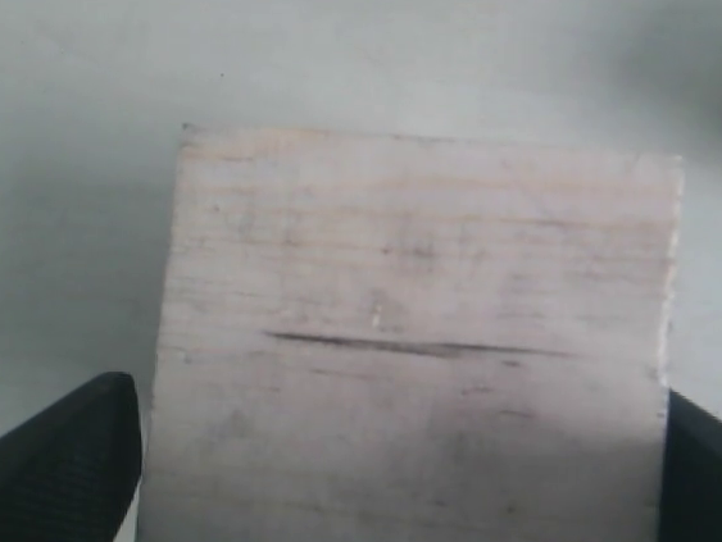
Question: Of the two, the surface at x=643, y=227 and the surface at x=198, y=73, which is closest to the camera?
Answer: the surface at x=643, y=227

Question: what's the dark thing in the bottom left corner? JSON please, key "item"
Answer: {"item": "gripper finger"}

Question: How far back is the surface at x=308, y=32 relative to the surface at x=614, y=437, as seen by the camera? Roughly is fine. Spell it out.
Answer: nine centimetres

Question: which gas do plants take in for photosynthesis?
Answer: carbon dioxide

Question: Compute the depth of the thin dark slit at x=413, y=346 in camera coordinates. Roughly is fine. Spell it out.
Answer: ten centimetres

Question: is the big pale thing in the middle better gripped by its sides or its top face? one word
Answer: Sides

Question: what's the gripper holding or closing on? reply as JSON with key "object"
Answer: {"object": "pale wooden block"}

